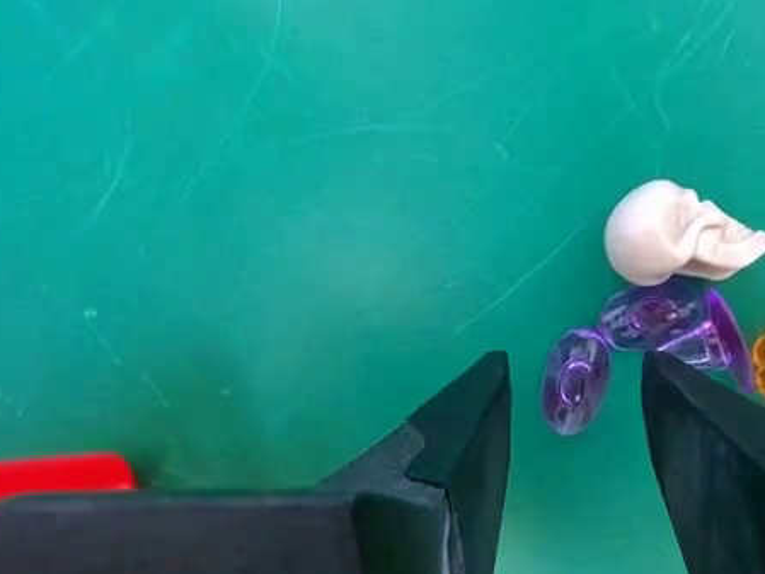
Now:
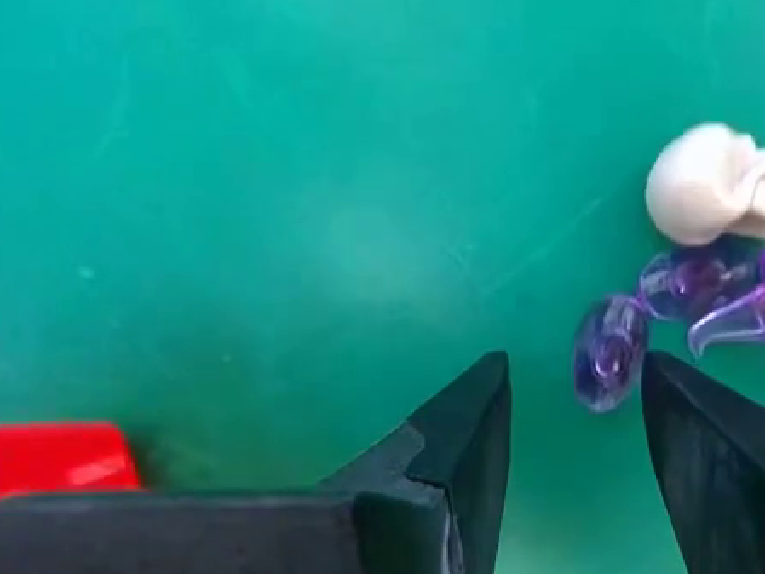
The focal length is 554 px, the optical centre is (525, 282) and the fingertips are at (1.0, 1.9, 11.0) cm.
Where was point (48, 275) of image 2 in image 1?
[52, 315]
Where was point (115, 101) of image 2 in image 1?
[116, 152]
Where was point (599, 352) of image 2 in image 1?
[564, 381]
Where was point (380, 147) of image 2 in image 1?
[367, 190]
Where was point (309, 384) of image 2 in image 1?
[300, 411]
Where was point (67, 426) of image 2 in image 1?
[75, 459]
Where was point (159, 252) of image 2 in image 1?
[159, 293]
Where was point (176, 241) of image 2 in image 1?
[175, 281]
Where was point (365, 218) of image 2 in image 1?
[353, 257]
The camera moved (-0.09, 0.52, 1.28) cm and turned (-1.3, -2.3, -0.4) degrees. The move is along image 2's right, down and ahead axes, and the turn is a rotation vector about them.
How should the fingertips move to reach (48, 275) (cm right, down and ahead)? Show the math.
Match in image 1: (52, 315)
Lens distortion: small
With the camera's turn undone = (52, 315) rotated by (1.3, 2.3, 0.4) degrees = (89, 298)
Shift in x = 89 - 48 = 41 px
Pixels from centre = 89 - 525 = -436 px
Depth = (focal length * move right - pixels from centre * move ahead) / shift = (554 * (-0.09) - (-436) * 1.28) / 41 = (-49.86 - (-558.08)) / 41 = 508.22 / 41 = 12.4 cm
Right of the camera = (x - centre x) * depth / focal length = (48 - 525) * 12.4 / 554 = -10.7 cm
Down from the camera = (y - centre y) * depth / focal length = (275 - 282) * 12.4 / 554 = -0.2 cm
Offset = (right, down, depth) - fingertips = (-10.7, -0.2, 12.4) - (1.0, 1.9, 11.0) = (-11.7, -2.1, 1.4) cm
Would the fingertips close on that exact spot? no
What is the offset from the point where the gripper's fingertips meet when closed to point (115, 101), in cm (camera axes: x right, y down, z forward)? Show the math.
Match in image 1: (116, 152)
Lens distortion: small
With the camera's turn undone = (116, 152) rotated by (1.3, 2.3, 0.4) degrees = (148, 140)
Shift in y = 140 - 101 = 39 px
Pixels from centre = 140 - 282 = -142 px
Depth = (focal length * move down - pixels from centre * move ahead) / shift = (554 * 0.52 - (-142) * 1.28) / 39 = (288.08 - (-181.76)) / 39 = 469.84 / 39 = 12.0 cm
Right of the camera: about -9.0 cm
Down from the camera: about -4.0 cm
Offset = (right, down, depth) - fingertips = (-9.0, -4.0, 12.0) - (1.0, 1.9, 11.0) = (-10.0, -5.9, 1.0) cm
Would the fingertips close on that exact spot? no
